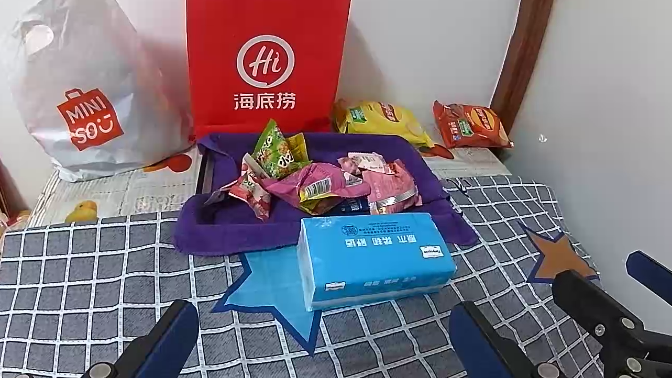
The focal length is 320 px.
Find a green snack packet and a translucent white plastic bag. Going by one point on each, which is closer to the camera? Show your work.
Green snack packet: at (272, 154), depth ≈ 40.7 cm
Translucent white plastic bag: at (100, 109), depth ≈ 35.6 cm
Comparison: 35.6 < 40.7
Closer: translucent white plastic bag
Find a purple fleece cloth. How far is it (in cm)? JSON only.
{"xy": [226, 226], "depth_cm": 34.3}
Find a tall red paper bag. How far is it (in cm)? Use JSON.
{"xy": [264, 42], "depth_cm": 40.5}
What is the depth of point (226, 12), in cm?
35.9
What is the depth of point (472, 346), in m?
0.090
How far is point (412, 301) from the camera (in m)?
0.348
